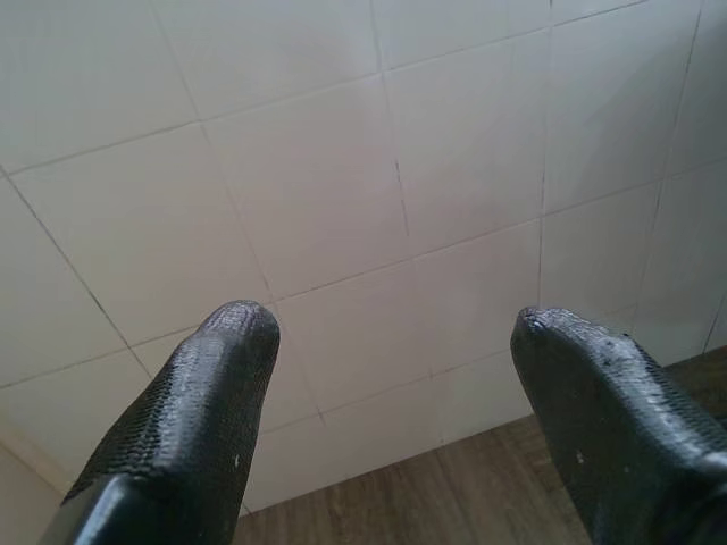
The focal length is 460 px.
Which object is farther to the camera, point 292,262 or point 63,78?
point 292,262

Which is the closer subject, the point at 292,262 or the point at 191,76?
the point at 191,76

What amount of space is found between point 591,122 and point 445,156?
0.653 feet

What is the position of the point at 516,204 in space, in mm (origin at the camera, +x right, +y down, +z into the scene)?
(208, -95, 641)

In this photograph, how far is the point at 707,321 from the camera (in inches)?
37.03

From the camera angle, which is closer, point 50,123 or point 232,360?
point 232,360

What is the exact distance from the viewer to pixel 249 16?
42.7cm

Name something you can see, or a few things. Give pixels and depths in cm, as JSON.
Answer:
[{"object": "tiled wall", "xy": [340, 169], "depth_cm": 54.3}]

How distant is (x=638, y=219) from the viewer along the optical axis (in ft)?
2.376

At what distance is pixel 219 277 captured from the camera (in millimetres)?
595

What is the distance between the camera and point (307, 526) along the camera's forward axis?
2.834 feet

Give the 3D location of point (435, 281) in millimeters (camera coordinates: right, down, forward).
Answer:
(103, 12, 690)

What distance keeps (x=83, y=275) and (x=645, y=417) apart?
612mm

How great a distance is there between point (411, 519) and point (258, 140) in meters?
0.713

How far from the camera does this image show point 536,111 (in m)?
0.559

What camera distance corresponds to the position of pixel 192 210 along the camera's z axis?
52.9 centimetres

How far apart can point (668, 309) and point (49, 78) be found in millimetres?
1019

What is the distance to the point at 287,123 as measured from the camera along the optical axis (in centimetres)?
49.4
